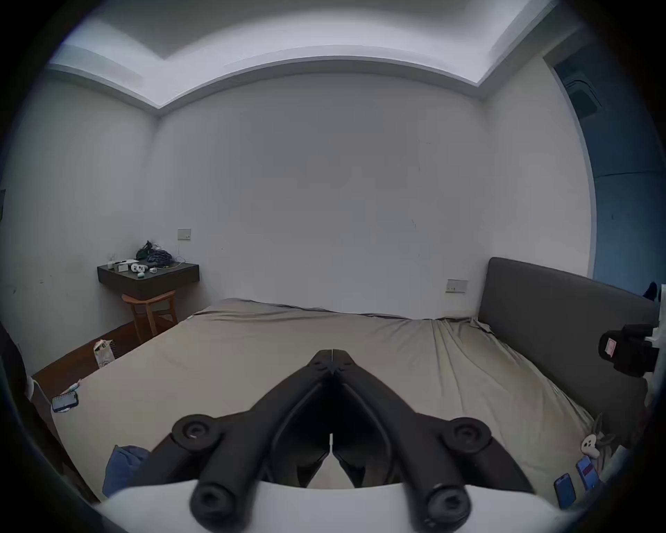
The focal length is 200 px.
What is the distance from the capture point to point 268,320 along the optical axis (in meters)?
1.132

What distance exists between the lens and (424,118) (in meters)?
1.065

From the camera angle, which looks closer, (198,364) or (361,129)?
(198,364)

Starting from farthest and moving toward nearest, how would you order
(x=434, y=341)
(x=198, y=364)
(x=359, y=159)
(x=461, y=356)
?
(x=359, y=159) > (x=434, y=341) > (x=461, y=356) > (x=198, y=364)

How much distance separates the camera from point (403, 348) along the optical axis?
0.908 m

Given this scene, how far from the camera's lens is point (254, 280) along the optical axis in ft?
4.493

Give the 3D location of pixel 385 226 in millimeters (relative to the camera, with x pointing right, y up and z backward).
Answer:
(339, 262, -1229)

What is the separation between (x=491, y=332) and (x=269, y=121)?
218.0cm

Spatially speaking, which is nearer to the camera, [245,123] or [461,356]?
[461,356]

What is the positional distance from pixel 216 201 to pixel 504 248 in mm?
2262

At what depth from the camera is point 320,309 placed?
1360mm

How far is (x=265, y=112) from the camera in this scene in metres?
1.150

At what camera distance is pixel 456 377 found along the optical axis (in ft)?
2.144

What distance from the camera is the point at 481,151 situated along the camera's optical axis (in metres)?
1.054

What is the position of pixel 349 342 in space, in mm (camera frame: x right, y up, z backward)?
(83, -387, -969)

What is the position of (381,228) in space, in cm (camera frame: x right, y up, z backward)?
(31.0, 25.0, -123.3)

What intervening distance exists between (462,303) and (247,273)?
5.322 feet

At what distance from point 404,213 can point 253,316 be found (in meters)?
1.172

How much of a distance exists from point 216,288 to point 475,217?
2.053 meters

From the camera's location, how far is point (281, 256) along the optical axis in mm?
1321

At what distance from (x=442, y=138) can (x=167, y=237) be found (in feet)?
7.922

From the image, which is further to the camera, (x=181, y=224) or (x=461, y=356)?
(x=181, y=224)

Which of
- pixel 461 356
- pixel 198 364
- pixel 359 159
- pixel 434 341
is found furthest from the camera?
pixel 359 159
